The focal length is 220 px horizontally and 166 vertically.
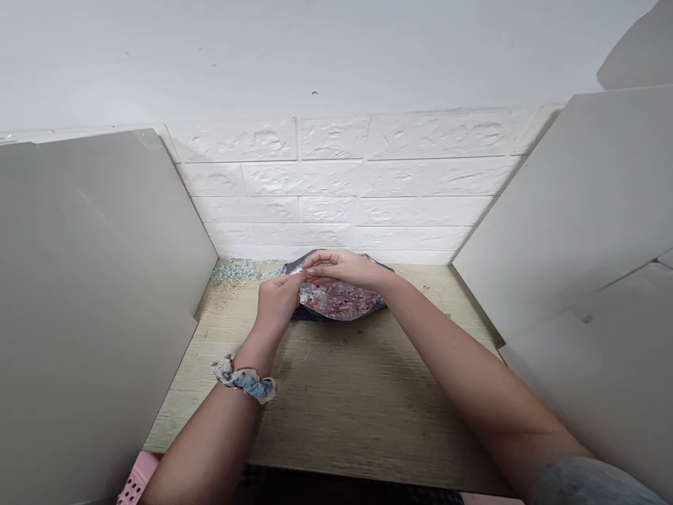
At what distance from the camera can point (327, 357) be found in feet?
1.062

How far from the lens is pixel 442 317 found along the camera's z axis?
0.285 m

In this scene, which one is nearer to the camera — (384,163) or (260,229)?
(384,163)

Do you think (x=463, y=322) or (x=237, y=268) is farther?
(x=237, y=268)

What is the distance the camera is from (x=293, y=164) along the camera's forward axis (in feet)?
1.162

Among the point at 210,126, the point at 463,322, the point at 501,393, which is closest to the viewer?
the point at 501,393

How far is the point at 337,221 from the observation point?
1.458 ft

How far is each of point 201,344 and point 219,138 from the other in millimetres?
421

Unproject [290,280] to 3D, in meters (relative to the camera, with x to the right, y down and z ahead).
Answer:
(-0.060, 0.049, 0.285)

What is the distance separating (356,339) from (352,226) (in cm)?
26.6

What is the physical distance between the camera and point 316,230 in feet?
1.500

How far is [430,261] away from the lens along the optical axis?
21.44 inches

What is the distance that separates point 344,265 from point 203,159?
31.7 centimetres

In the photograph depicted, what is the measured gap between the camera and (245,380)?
0.207 metres

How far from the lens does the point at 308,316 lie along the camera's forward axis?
34.8 centimetres

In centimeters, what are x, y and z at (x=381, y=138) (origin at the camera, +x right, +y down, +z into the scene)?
(6.0, -21.5, 33.9)

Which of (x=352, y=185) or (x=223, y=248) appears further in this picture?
(x=223, y=248)

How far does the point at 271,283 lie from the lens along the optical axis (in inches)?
11.16

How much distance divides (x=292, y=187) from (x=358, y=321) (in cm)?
32.1

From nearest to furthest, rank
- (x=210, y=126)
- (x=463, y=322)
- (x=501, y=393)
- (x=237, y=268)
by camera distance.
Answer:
1. (x=501, y=393)
2. (x=210, y=126)
3. (x=463, y=322)
4. (x=237, y=268)

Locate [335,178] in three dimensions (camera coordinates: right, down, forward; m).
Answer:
(-0.003, -0.161, 0.378)

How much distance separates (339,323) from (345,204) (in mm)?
275

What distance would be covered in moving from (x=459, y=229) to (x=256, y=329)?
0.436 meters
